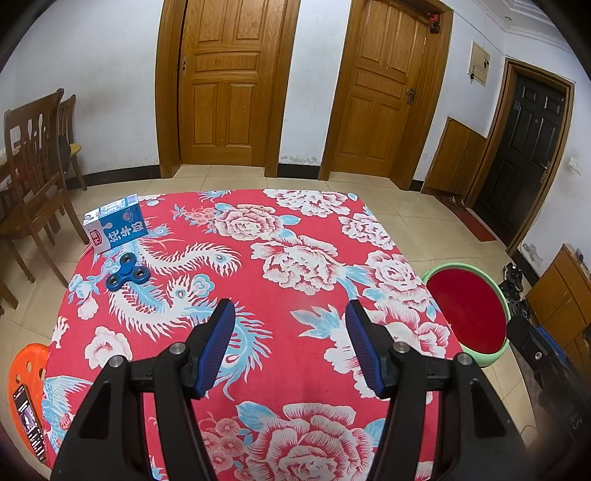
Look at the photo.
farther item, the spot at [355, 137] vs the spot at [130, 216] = The spot at [355, 137].
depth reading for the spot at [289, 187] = 1.72 meters.
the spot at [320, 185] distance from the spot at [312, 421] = 1.77 meters.
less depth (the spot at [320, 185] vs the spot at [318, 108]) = The spot at [318, 108].
